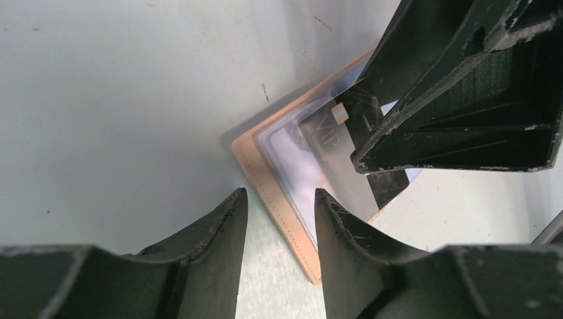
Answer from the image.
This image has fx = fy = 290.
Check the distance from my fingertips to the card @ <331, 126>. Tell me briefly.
Approximately 5.5cm.
